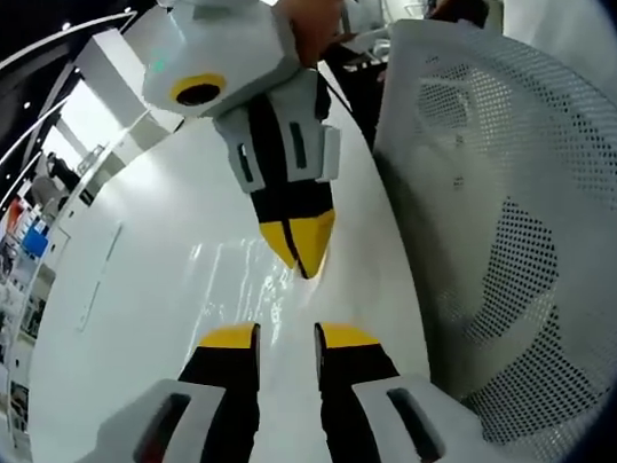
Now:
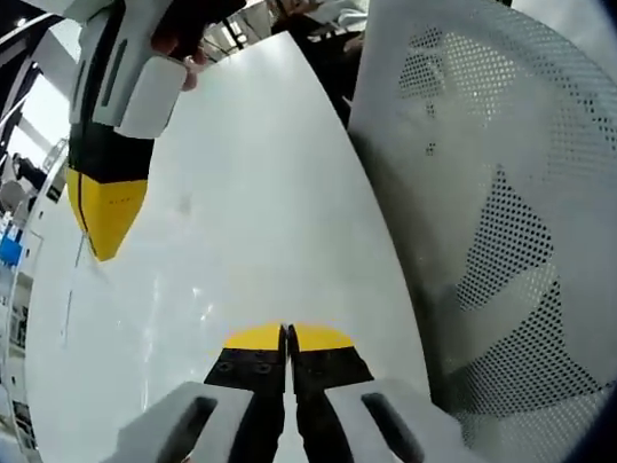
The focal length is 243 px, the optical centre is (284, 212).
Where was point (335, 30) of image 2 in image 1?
[371, 60]
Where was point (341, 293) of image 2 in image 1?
[357, 299]
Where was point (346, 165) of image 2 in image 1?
[370, 187]
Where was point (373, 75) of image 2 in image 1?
[397, 105]
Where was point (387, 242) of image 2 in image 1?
[402, 255]
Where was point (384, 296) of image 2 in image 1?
[396, 303]
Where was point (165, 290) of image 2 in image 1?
[193, 288]
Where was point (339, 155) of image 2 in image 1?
[365, 178]
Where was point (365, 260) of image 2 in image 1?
[381, 271]
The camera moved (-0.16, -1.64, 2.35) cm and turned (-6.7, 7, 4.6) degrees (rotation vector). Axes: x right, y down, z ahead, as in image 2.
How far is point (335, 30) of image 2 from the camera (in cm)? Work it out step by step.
In image 1: (371, 60)
Lens distortion: too large to triangulate
Estimated depth ≈ 116.1 cm
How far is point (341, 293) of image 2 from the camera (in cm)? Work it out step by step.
In image 1: (357, 299)
Lens distortion: too large to triangulate
Estimated depth ≈ 16.9 cm
